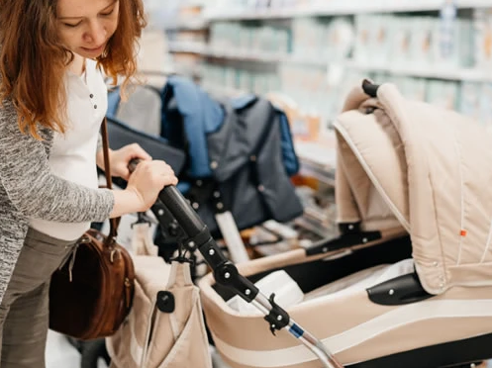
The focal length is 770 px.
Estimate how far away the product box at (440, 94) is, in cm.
505.9
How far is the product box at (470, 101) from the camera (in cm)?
478.9
